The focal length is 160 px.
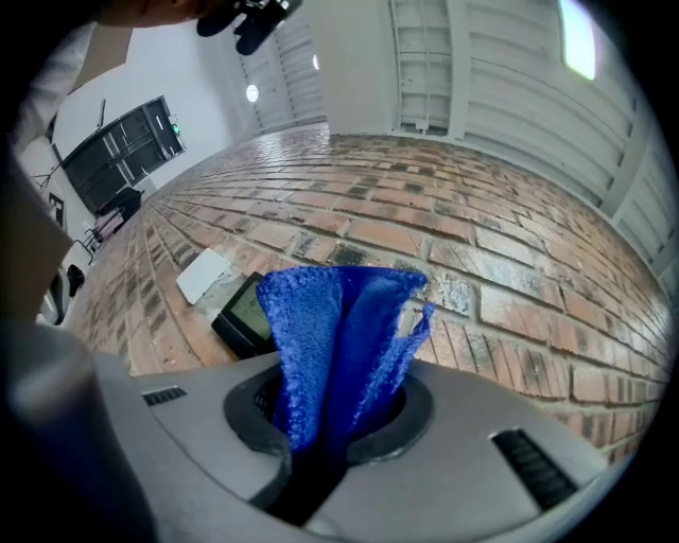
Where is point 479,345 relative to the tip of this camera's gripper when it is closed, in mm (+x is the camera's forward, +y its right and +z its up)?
(10, 139, -20)

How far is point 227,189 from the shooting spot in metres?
0.49

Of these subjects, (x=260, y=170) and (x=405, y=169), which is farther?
(x=260, y=170)

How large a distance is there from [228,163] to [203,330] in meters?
1.30

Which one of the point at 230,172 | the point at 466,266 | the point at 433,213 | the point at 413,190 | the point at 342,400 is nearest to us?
the point at 342,400

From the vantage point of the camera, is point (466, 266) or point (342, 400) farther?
point (466, 266)

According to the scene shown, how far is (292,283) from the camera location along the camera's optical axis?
81 millimetres

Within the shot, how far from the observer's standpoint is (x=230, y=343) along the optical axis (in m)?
0.14

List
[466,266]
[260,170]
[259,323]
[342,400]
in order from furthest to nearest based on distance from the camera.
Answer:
[260,170] > [466,266] > [259,323] > [342,400]

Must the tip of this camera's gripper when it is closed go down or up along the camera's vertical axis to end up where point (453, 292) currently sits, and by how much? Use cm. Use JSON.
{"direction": "up", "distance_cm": 2.8}

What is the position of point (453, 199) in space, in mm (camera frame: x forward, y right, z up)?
(266, 224, 139)

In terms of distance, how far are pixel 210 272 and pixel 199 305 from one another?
5.6cm

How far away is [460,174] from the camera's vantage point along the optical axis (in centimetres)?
34.5

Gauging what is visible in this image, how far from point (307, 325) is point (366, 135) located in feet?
3.44

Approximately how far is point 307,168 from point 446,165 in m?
0.43

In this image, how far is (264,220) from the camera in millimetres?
294

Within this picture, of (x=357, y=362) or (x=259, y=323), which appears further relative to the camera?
(x=259, y=323)

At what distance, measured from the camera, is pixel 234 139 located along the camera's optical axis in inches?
122.05

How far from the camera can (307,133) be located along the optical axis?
3.788 ft

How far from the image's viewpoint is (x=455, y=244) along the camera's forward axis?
196mm

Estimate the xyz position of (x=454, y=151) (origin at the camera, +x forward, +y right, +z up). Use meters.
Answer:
(0.503, 0.482, 0.503)

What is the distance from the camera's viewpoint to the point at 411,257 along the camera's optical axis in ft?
0.63

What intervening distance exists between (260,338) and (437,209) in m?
0.32

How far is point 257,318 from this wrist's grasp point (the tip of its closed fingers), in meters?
0.09

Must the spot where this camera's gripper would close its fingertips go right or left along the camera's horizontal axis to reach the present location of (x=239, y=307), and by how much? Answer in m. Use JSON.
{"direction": "left", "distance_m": 0.109}

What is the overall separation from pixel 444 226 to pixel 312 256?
0.21m

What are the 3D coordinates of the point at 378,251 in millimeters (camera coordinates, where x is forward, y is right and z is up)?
(205, 48, 23)
